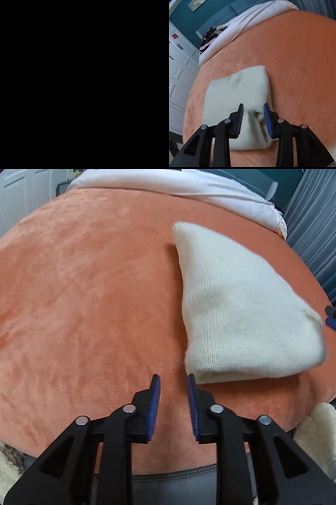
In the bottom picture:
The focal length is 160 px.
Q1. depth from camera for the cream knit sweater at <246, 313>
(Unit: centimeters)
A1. 15.0 centimeters.

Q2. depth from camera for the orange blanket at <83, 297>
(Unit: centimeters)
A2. 19.2 centimeters.

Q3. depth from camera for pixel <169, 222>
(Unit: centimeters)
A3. 37.9 centimeters.

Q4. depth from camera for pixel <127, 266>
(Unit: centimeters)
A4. 24.0 centimeters.

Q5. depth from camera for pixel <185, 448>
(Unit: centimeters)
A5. 13.8 centimeters.

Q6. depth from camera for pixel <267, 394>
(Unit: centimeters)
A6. 19.2 centimeters.

